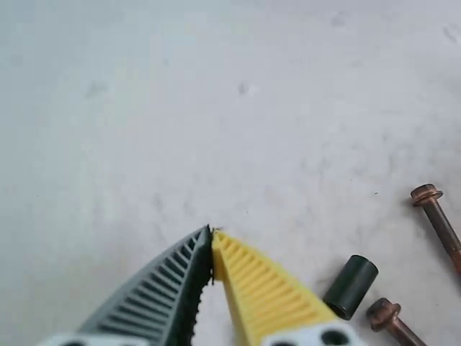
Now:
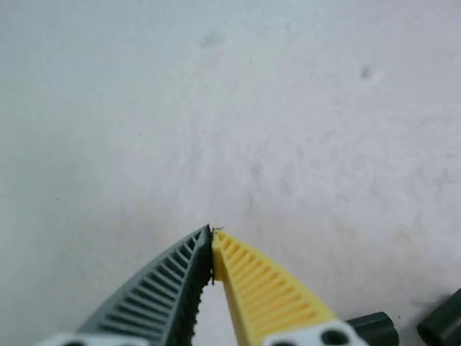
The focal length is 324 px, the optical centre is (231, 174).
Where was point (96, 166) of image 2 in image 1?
[4, 244]
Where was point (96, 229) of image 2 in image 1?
[15, 307]
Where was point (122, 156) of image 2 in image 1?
[29, 228]
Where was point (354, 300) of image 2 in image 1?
hidden
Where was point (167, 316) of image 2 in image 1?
on the gripper
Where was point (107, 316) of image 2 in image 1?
on the gripper
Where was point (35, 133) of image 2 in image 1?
out of view
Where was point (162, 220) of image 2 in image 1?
[79, 279]
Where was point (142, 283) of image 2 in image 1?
on the gripper
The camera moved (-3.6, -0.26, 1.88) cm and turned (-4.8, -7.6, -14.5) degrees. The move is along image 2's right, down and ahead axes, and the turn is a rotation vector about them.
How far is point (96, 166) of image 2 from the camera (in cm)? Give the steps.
Match in image 1: (4, 244)
Lens distortion: small
Without the rotation = (4, 244) rotated by (4.8, 7.6, 14.5) degrees = (58, 163)
Shift in x = 58 - 96 = -38 px
Pixels from centre = 58 - 231 = -173 px
Depth = (focal length * move right - pixels from centre * move ahead) / shift = (324 * (-3.6) - (-173) * 1.88) / (-38) = (-1166.4 - (-325.24)) / (-38) = -841.16 / (-38) = 22.1 cm
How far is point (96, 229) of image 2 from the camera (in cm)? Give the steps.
Match in image 1: (15, 307)
Lens distortion: small
Without the rotation = (15, 307) rotated by (4.8, 7.6, 14.5) degrees = (56, 221)
Shift in x = 56 - 96 = -40 px
Pixels from centre = 56 - 231 = -175 px
Depth = (focal length * move right - pixels from centre * move ahead) / shift = (324 * (-3.6) - (-175) * 1.88) / (-40) = (-1166.4 - (-329)) / (-40) = -837.4 / (-40) = 20.9 cm
